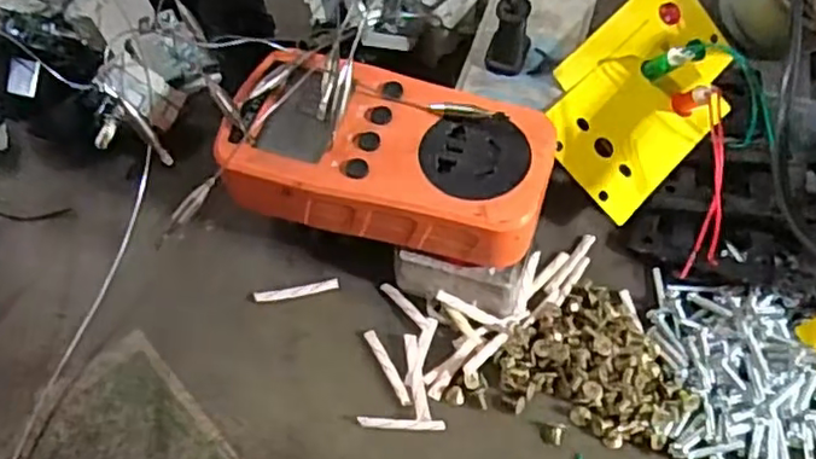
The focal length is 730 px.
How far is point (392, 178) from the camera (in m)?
0.273
